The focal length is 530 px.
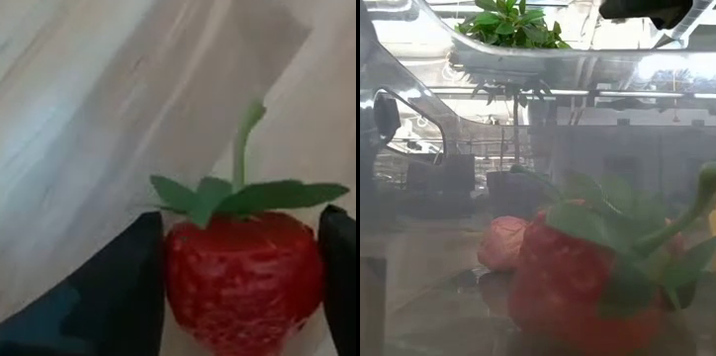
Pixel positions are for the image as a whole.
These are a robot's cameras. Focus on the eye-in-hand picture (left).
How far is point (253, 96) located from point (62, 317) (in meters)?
0.085

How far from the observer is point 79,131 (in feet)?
0.424

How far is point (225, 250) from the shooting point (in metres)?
0.095

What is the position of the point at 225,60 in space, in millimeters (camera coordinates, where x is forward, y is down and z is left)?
(134, -31, -12)

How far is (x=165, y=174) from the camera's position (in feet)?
0.423

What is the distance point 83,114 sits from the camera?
0.427 feet

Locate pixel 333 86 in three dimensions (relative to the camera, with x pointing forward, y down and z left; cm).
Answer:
(13.5, -2.4, -4.1)

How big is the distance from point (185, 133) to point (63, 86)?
33 mm

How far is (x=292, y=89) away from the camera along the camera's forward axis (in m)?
0.134

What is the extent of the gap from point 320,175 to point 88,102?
0.200 ft

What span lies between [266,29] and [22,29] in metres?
0.063

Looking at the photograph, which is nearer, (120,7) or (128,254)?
(128,254)

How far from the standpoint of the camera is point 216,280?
0.306 ft

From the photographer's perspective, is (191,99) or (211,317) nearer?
(211,317)

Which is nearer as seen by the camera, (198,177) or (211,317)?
(211,317)

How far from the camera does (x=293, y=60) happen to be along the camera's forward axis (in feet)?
0.444

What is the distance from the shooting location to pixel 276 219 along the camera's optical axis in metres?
0.104
